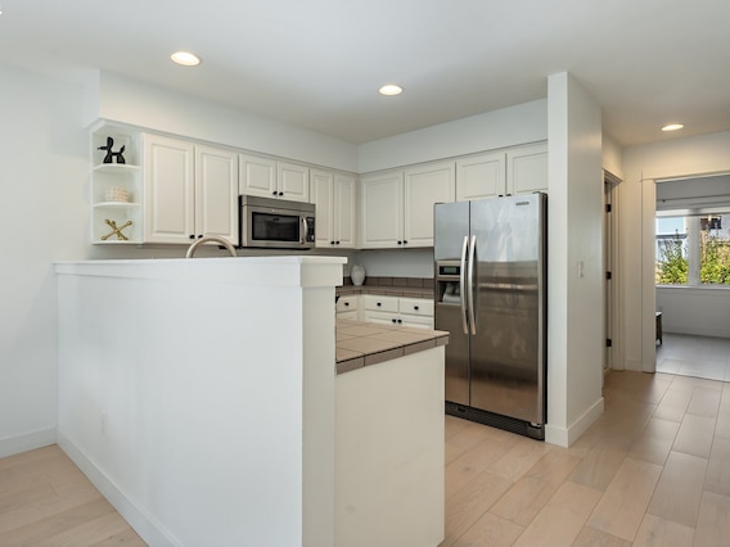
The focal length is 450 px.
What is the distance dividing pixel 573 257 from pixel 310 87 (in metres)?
2.14

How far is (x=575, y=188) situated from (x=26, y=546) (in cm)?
352

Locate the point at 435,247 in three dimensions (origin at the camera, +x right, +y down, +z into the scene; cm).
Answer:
(54, -20, 352)

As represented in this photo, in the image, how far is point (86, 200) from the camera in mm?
3098

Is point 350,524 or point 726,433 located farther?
point 726,433

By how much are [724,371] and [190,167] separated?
555cm

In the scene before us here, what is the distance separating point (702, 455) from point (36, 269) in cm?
431

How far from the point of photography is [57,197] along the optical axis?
295 cm

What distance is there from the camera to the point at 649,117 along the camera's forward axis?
12.6ft

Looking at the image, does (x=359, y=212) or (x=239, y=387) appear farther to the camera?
(x=359, y=212)

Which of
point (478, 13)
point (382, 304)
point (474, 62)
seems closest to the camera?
point (478, 13)

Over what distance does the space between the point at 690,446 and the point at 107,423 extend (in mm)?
3445

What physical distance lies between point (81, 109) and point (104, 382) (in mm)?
1955

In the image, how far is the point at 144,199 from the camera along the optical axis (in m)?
3.07

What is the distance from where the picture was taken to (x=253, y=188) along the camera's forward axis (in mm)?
3749

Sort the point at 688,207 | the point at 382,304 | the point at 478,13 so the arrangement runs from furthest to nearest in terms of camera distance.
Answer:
the point at 688,207, the point at 382,304, the point at 478,13

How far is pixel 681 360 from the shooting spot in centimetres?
539

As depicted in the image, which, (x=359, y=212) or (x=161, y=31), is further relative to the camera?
(x=359, y=212)

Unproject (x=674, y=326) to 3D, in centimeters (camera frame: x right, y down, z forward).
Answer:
(499, 86, 741)

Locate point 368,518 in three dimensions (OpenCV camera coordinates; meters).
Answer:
(0.01, 0.80, 1.47)

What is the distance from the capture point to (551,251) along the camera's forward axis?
301cm

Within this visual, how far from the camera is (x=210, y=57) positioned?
263cm

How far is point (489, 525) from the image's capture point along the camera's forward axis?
2.02 m
